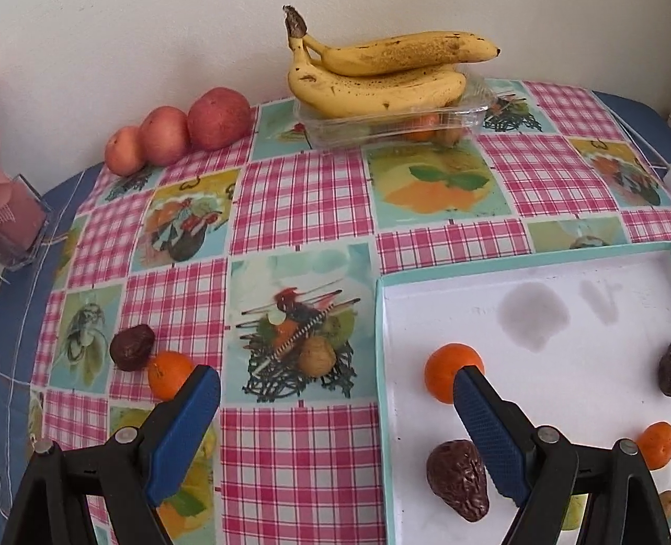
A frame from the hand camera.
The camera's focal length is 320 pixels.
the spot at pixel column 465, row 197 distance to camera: 251 mm
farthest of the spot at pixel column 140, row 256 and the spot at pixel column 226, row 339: the spot at pixel column 140, row 256
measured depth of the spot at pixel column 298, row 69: 245 mm
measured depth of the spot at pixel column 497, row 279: 209 mm
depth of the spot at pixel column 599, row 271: 199 mm
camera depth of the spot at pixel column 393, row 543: 128 mm
